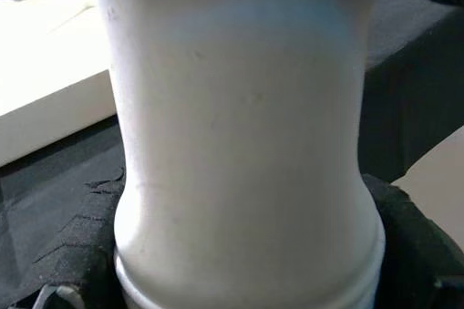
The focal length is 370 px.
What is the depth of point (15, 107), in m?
0.294
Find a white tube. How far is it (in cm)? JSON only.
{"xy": [250, 232], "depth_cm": 5.4}
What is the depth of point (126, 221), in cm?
6.3
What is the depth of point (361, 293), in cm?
6.0
